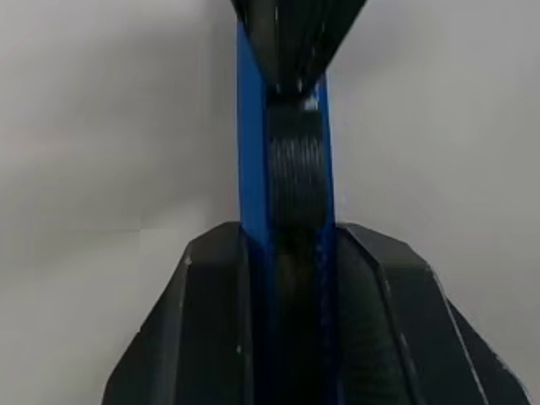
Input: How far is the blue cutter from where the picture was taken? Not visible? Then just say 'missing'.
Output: Around 3.5 in.
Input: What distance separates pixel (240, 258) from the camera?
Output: Around 3.1 in.
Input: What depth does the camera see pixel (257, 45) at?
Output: Around 3.7 in.
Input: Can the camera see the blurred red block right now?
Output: Nope.
